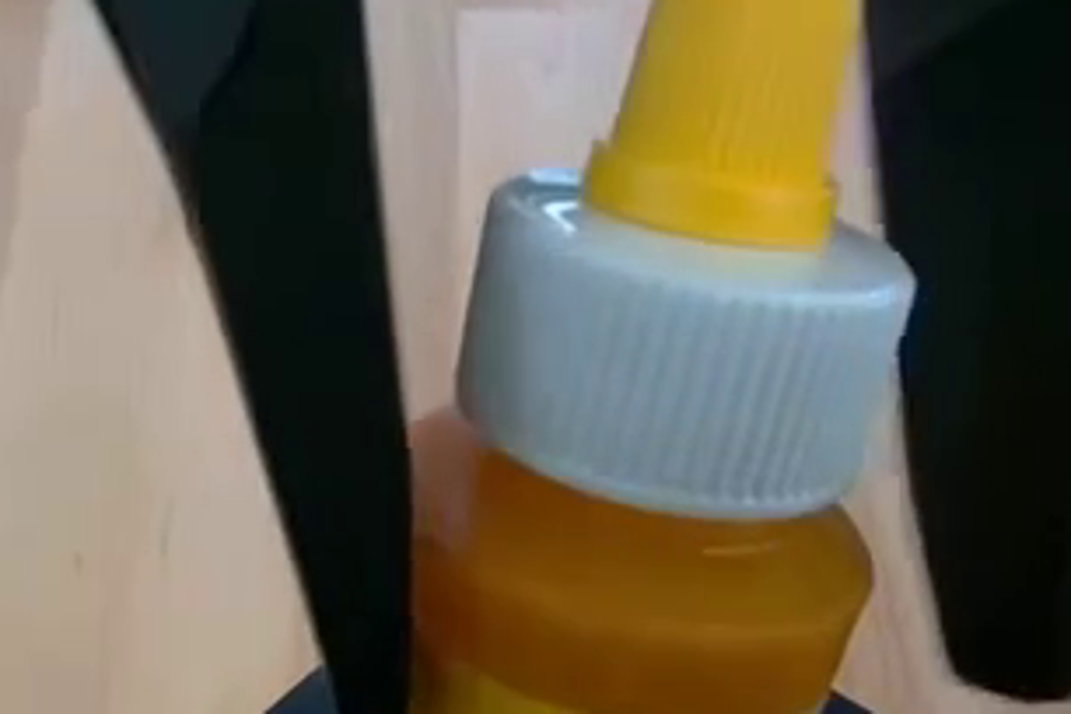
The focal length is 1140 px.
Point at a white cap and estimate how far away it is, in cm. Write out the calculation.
Location: (677, 358)
Endpoints: (470, 317), (887, 393)
Span in pixels = sqrt((887 - 470)^2 + (393 - 317)^2) = 424 px
Real span ≈ 2.5 cm
Distance from the camera = focal length * real span / span in pixels = 1140 * 2.5 / 424 = 6.7 cm
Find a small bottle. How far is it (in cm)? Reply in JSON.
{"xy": [645, 579], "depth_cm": 6.6}
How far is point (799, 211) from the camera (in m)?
0.065
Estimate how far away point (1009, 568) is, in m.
0.079
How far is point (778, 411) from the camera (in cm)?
6.3
